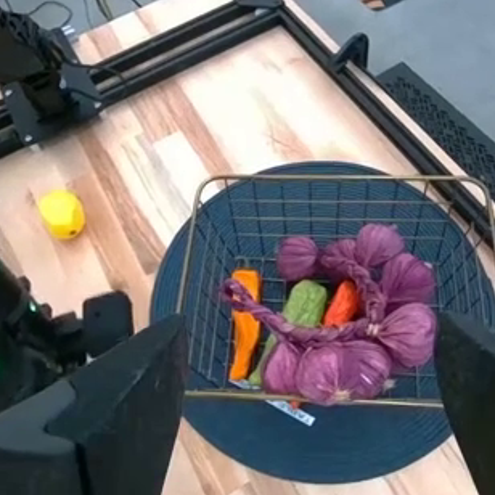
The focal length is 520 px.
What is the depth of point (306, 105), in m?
0.73
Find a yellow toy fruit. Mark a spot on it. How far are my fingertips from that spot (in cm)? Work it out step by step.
Where the fingertips would meet: pixel (313, 336), depth ≈ 10.9 cm
Yellow toy fruit: pixel (61, 212), depth ≈ 64.2 cm
Ahead = object depth - fingertip depth = 64.2 - 10.9 = 53.3 cm
Right of the fingertips ≈ -26.0 cm
Down from the fingertips ≈ -6.2 cm
Straight-line distance = sqrt(ahead^2 + right^2 + down^2) = sqrt(53.3^2 + (-26.0)^2 + (-6.2)^2) = 59.6 cm
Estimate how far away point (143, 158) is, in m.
0.72
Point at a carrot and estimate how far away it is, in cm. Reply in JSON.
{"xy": [245, 343], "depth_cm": 55.2}
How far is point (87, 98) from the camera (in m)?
0.73
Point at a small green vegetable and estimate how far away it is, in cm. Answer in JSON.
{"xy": [309, 294], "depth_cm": 54.1}
